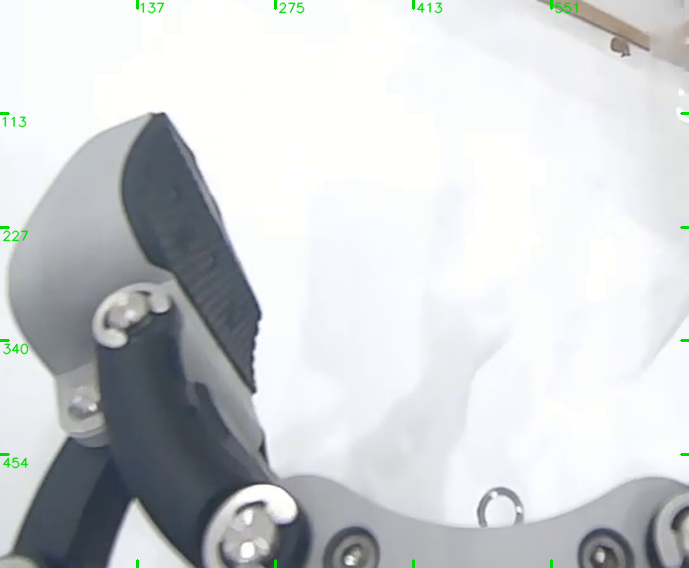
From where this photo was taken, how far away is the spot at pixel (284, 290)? 282 mm.
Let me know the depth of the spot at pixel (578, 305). 275 mm.
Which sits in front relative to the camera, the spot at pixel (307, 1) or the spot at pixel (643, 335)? The spot at pixel (643, 335).
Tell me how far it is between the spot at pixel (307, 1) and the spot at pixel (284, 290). 157 mm.
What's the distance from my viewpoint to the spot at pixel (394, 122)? 298 mm.
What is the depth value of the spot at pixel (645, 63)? 301 mm.
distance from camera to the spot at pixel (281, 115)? 300 mm.
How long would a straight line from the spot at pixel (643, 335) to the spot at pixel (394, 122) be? 157 mm.
